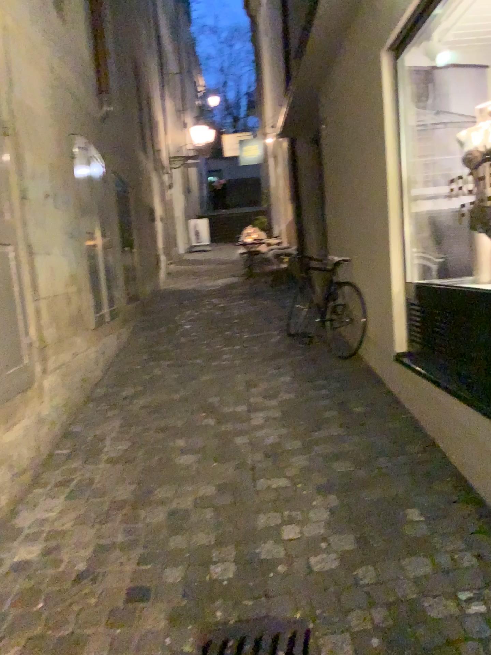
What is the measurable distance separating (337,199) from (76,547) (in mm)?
3597

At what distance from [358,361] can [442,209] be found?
4.79 feet

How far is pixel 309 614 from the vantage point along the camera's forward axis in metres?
1.82

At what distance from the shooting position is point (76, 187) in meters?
4.48

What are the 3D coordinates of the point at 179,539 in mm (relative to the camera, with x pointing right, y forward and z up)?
(-276, 2285, -926)

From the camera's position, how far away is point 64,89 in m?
4.26

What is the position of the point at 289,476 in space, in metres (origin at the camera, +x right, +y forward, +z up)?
(0.23, 2.76, -0.79)

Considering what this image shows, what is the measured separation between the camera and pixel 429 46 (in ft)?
10.1

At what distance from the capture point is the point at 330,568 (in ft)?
6.66

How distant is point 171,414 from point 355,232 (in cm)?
204

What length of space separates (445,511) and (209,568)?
1013mm

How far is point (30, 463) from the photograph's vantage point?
2.91 metres

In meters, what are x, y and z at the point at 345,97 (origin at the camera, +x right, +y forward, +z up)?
(0.80, 4.32, 1.78)

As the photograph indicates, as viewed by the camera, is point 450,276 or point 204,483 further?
point 450,276

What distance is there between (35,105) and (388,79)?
7.30 ft

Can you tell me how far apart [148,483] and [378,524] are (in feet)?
3.83

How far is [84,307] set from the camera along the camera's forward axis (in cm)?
449

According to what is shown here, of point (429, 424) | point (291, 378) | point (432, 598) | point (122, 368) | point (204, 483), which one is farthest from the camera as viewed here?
point (122, 368)

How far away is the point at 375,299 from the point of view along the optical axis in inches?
154

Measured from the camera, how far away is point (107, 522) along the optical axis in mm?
2432

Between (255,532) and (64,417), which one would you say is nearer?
(255,532)

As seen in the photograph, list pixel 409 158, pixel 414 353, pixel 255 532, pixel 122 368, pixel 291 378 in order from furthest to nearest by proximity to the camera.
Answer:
1. pixel 122 368
2. pixel 291 378
3. pixel 409 158
4. pixel 414 353
5. pixel 255 532

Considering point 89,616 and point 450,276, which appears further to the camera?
point 450,276
